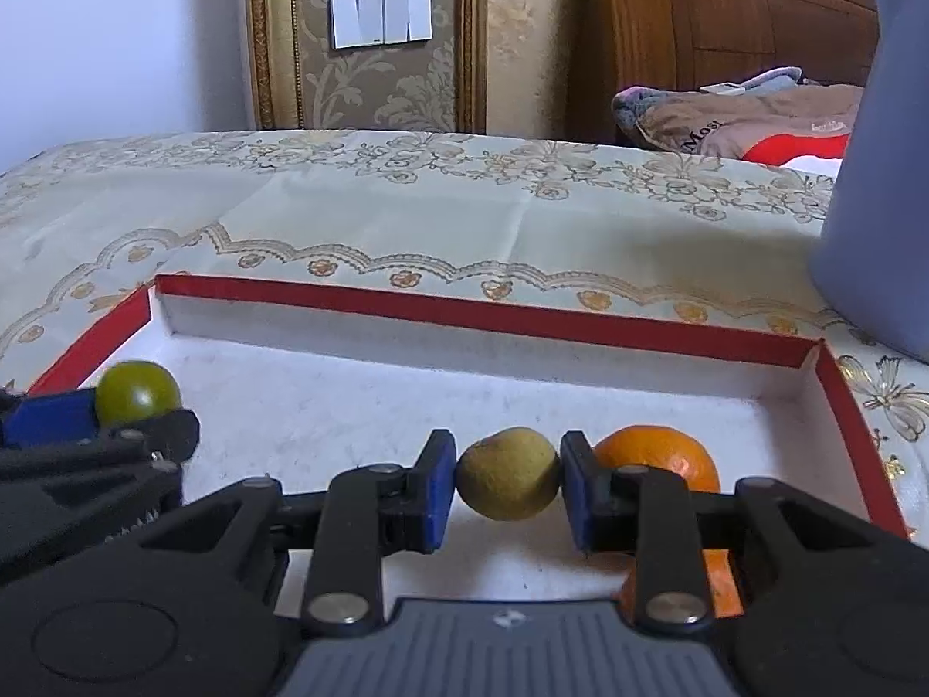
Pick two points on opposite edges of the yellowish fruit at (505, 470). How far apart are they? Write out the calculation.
Real span ≈ 2.1 cm
Edge pixels: (491, 436), (526, 517)
Span in the image = √((526 − 491)² + (517 − 436)²) = 88 px
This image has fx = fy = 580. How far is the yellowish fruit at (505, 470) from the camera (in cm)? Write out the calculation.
Depth = focal length × real span / span in the image = 580 × 2.1 / 88 = 13.8 cm
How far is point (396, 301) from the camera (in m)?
0.244
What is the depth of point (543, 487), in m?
0.129
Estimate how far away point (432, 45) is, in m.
0.926
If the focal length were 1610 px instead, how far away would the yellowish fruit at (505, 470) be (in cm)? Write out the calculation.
Depth = focal length × real span / span in the image = 1610 × 2.1 / 88 = 38.4 cm
